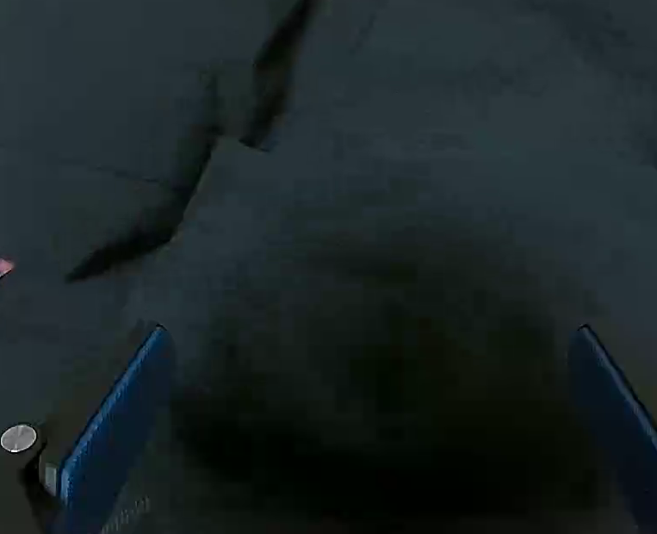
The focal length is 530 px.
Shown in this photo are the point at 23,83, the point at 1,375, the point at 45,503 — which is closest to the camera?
the point at 45,503

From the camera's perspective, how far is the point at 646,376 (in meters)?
0.083

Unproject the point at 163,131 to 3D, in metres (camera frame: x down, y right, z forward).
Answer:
(-0.054, -0.069, 0.208)

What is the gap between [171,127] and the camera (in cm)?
20.9

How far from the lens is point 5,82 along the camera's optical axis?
0.199m

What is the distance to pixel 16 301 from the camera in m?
0.186

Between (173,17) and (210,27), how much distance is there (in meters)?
0.018

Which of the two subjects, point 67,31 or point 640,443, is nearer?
point 640,443

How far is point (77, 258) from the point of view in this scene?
198mm

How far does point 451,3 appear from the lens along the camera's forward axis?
240mm

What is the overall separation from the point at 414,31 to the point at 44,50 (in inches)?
6.93

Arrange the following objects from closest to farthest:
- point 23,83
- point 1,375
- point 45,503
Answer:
point 45,503 < point 1,375 < point 23,83

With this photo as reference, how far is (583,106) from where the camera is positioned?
0.227m

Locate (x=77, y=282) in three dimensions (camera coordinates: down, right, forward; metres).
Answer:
(0.009, -0.100, 0.196)

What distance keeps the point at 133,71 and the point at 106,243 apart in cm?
7.3

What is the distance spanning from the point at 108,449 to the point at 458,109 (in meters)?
0.190

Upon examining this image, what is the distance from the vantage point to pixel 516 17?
24.2 cm

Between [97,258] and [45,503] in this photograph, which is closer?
[45,503]

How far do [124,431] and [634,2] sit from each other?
315mm

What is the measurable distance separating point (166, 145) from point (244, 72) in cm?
5.0

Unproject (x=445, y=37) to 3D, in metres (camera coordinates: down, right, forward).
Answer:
(-0.109, 0.056, 0.232)

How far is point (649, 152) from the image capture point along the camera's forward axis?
0.225 m

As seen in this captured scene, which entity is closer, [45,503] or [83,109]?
[45,503]
